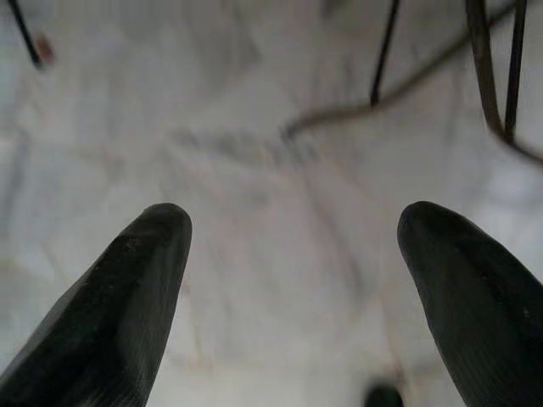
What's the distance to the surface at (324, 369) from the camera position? That's 64.9cm.
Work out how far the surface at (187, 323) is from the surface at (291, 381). Best guess: 24.6cm.
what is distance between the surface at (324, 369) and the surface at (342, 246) It comes to 24.7cm.
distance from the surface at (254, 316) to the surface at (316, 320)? Just about 13.0cm.
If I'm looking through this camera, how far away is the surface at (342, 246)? 74.1cm.
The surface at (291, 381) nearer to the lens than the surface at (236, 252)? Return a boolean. true
